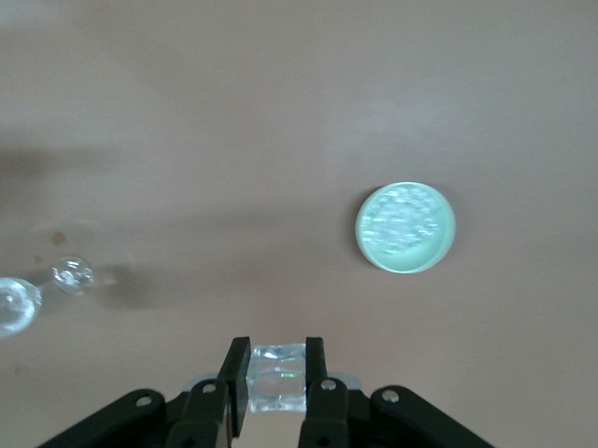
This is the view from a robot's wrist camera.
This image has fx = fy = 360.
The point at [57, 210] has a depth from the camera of 0.598 m.
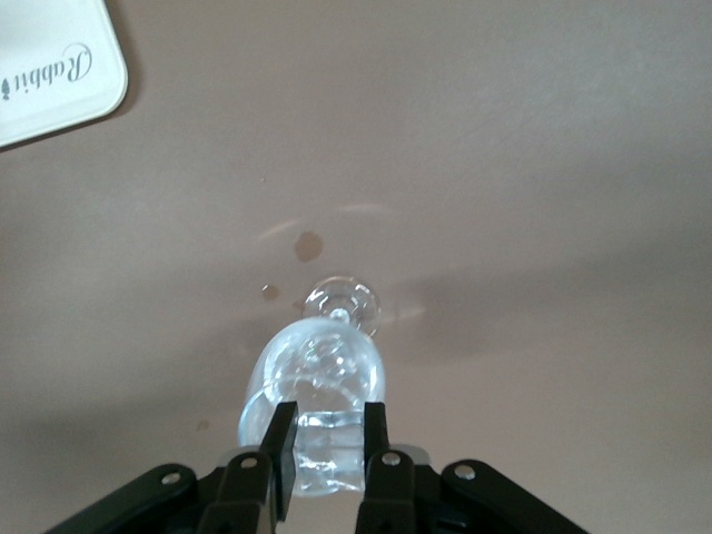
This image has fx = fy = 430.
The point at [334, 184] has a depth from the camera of 0.369 m.
